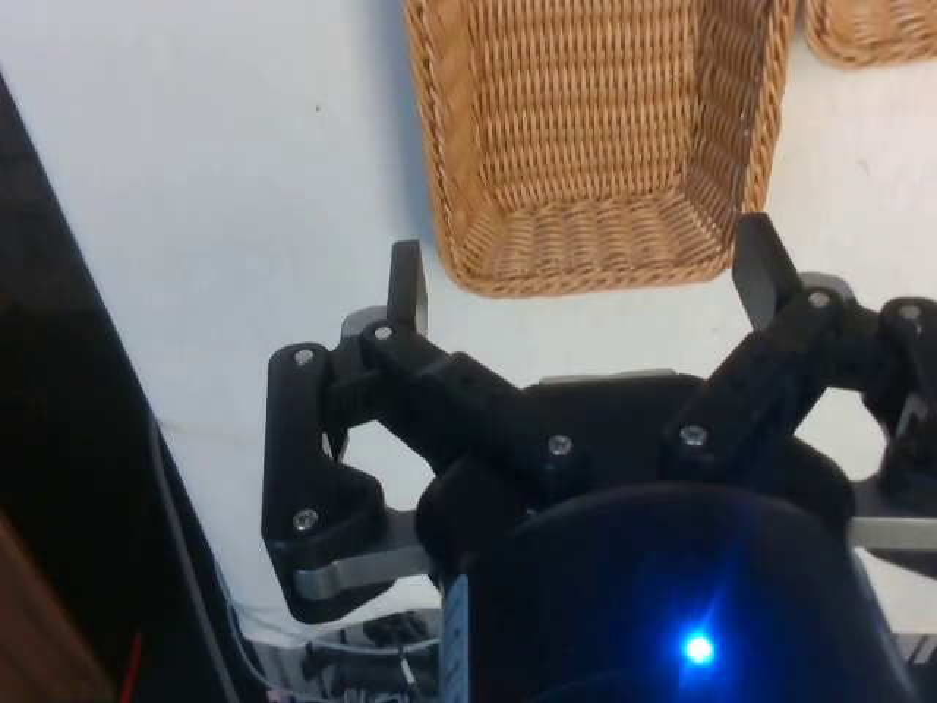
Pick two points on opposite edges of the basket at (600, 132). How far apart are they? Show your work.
Real span ≈ 20.0 cm
Edges: (425, 148), (773, 148)
Apparent span = 773 − 425 = 348 px
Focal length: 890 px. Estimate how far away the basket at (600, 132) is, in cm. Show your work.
Distance from the camera = focal length × real span ÷ apparent span = 890 × 20.0 ÷ 348 = 51.1 cm
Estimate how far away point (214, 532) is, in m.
0.86
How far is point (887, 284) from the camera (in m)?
0.68
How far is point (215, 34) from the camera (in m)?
0.52
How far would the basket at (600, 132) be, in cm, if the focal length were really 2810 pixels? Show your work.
Distance from the camera = focal length × real span ÷ apparent span = 2810 × 20.0 ÷ 348 = 161.5 cm
